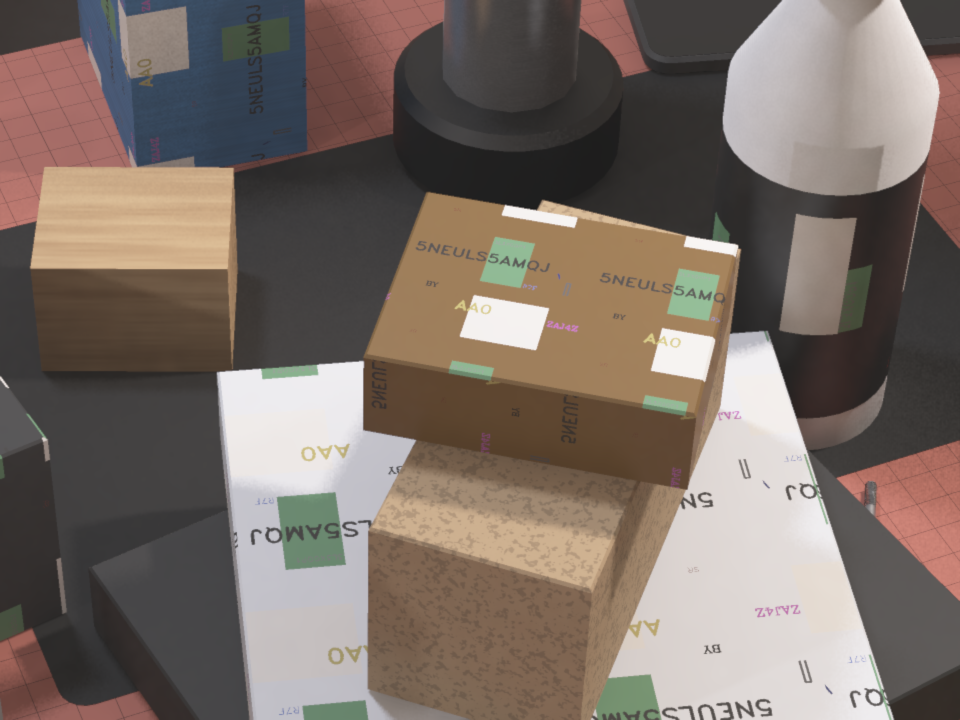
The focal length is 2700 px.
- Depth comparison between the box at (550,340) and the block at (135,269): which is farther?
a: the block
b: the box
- a
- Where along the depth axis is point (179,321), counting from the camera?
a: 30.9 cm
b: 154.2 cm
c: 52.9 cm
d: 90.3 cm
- d
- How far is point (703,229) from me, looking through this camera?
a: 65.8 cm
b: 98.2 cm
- b
